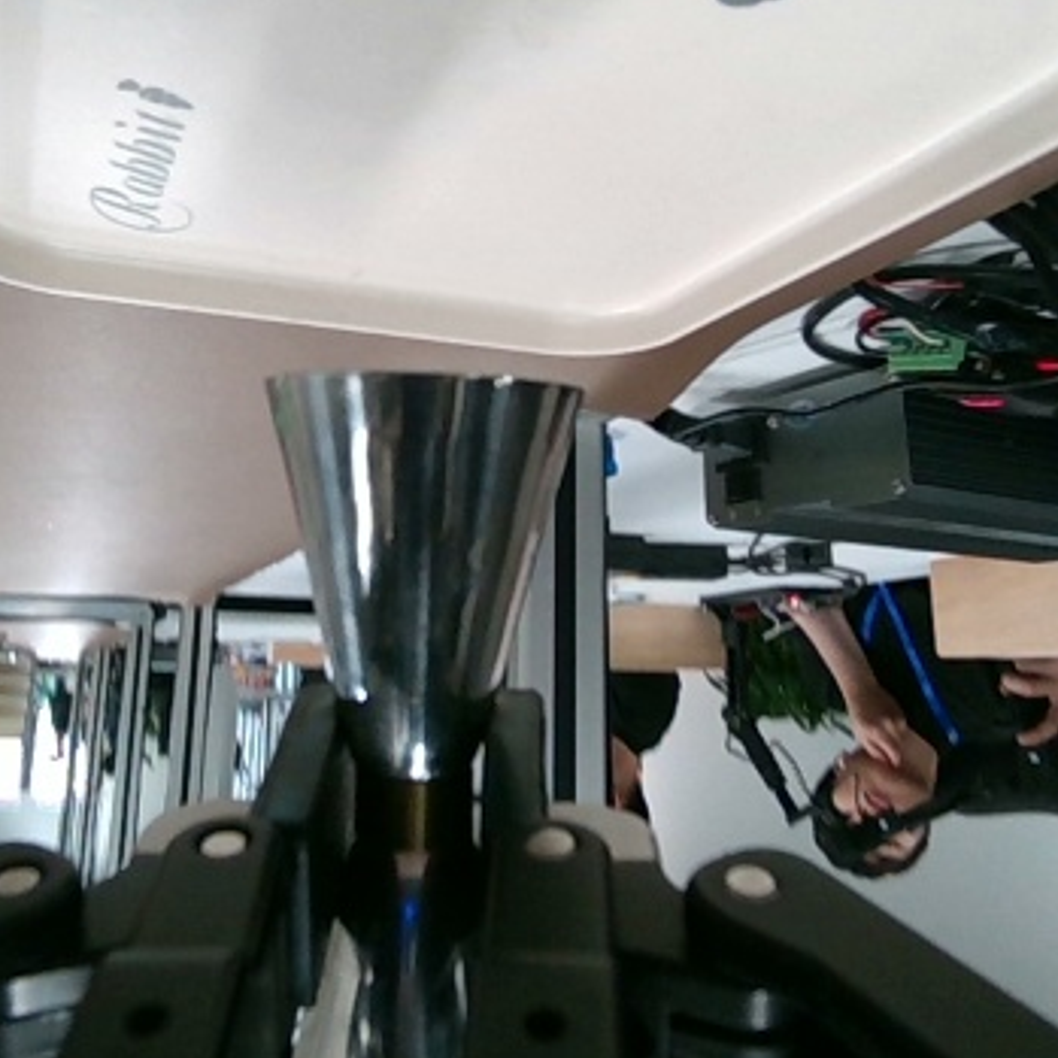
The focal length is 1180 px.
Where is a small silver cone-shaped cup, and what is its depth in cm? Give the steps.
Location: (422, 474)
Endpoints: (424, 377), (424, 780)
Apparent size = 780 - 377 = 403 px
True size ≈ 4.9 cm
Depth = focal length * true size / apparent size = 1180 * 4.9 / 403 = 14.3 cm
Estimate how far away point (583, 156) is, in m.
0.280
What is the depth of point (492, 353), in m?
0.435
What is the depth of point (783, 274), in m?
0.329
